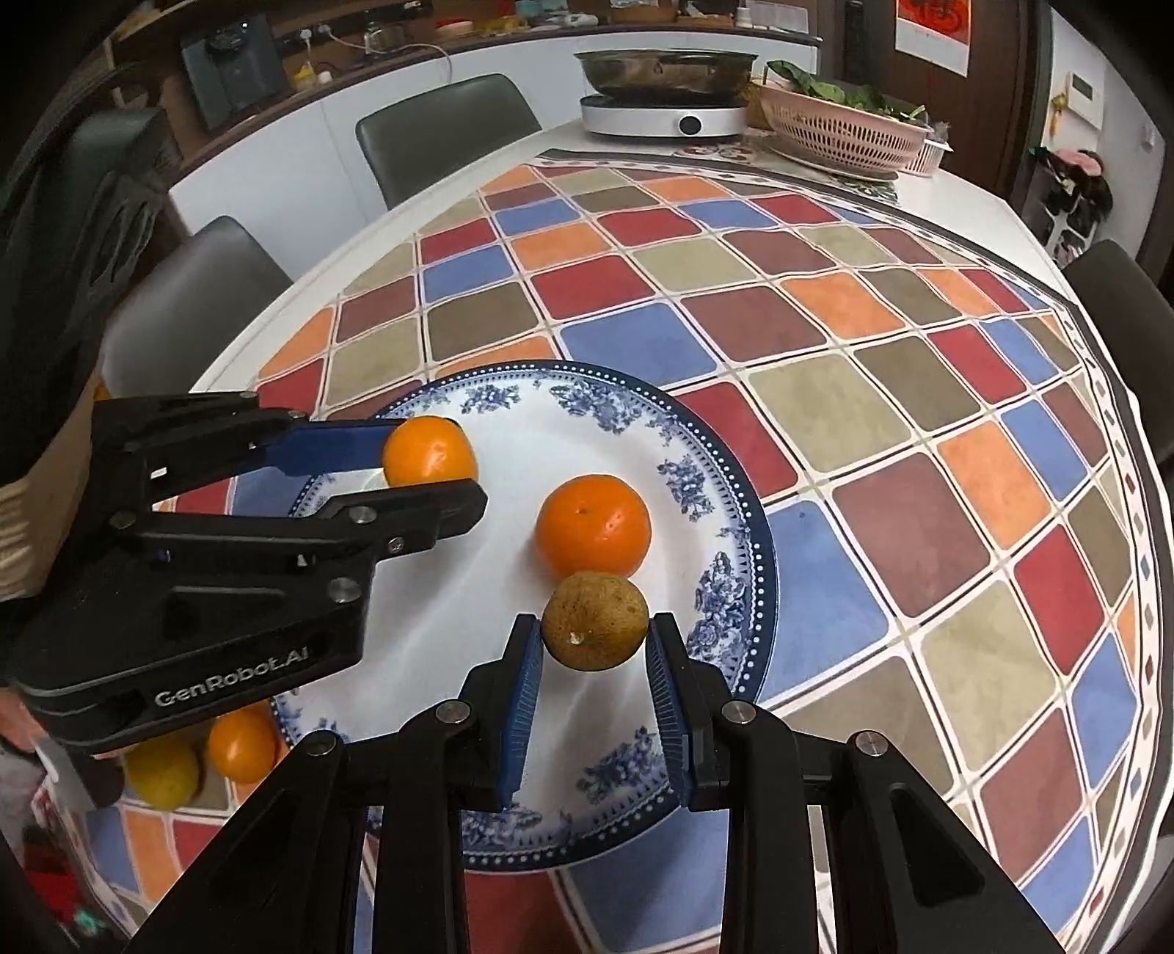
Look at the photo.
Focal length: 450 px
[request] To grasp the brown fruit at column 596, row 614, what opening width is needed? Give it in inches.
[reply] 1.0in
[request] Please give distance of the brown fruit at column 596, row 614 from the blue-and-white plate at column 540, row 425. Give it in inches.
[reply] 4.7in
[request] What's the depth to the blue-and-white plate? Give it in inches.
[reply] 8.0in
